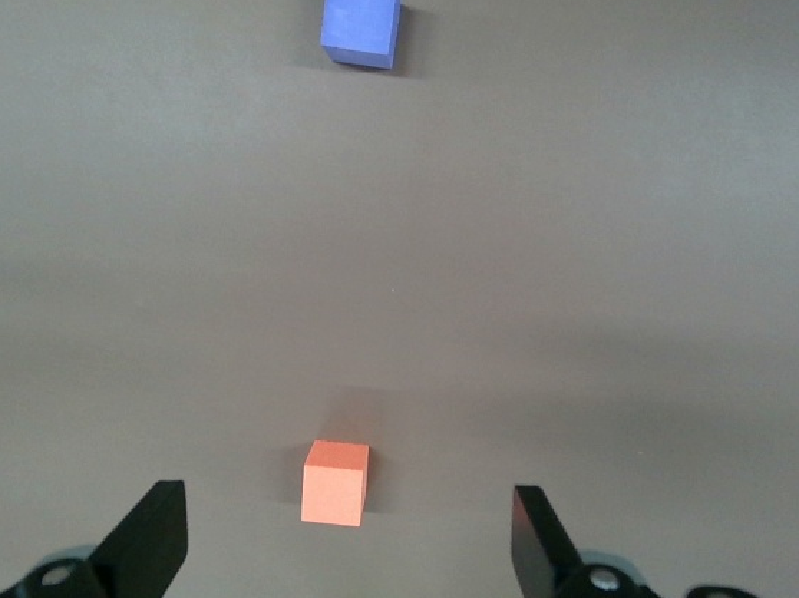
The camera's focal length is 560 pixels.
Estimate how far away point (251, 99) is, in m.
0.544
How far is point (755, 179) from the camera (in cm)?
53.9
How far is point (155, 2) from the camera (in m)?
0.530
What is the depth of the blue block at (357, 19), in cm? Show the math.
Actual size: about 6.5 cm
Endpoints: (322, 15), (398, 25)
Size in pixels = sqrt((398 - 322)^2 + (25 - 15)^2) = 77 px
Depth = focal length * actual size / size in pixels = 560 * 6.5 / 77 = 47.3 cm
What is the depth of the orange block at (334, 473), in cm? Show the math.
Actual size: about 8.4 cm
Endpoints: (330, 524), (338, 441)
Size in pixels = sqrt((338 - 330)^2 + (524 - 441)^2) = 83 px
Depth = focal length * actual size / size in pixels = 560 * 8.4 / 83 = 56.7 cm
